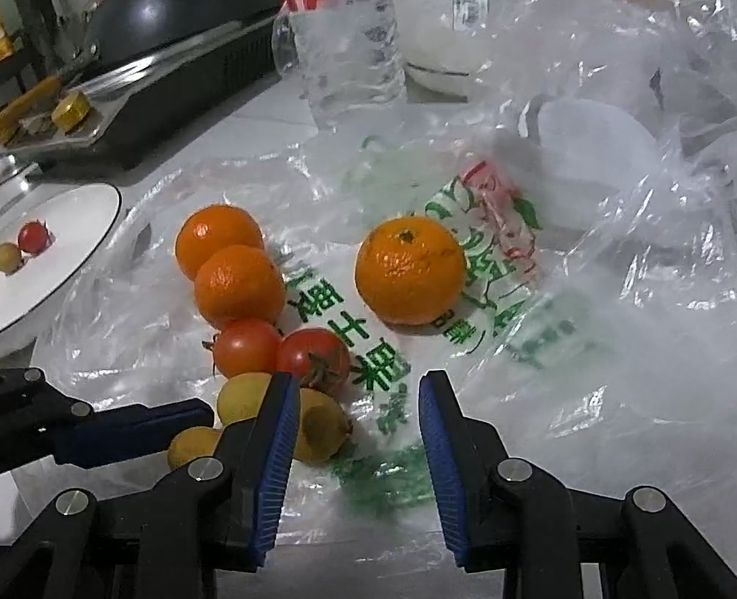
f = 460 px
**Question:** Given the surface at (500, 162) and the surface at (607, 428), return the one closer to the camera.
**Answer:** The surface at (607, 428).

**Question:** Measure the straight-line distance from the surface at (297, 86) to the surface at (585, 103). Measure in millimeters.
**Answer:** About 399 mm.

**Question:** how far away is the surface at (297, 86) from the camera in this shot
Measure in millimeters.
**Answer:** About 475 mm.

